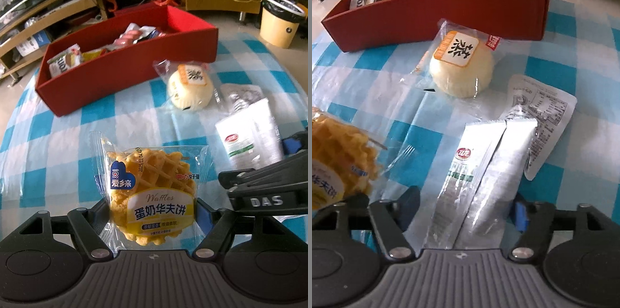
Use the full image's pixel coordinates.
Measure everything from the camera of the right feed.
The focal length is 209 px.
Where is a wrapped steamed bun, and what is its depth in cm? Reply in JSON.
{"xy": [462, 68], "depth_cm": 16.1}
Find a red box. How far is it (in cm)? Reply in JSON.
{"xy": [431, 18], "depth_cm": 19.9}
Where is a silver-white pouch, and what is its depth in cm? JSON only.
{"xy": [482, 172], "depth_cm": 12.7}
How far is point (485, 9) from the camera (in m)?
0.180
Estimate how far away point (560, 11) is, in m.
0.226
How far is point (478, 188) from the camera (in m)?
0.124
